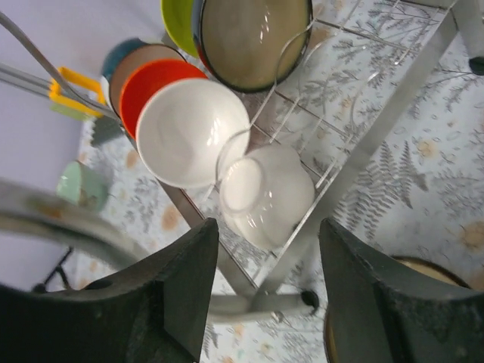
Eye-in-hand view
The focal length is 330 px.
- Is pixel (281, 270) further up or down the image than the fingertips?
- down
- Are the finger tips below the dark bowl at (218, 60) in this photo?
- yes
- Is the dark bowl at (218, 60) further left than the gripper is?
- yes
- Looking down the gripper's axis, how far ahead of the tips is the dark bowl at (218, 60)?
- roughly 21 cm
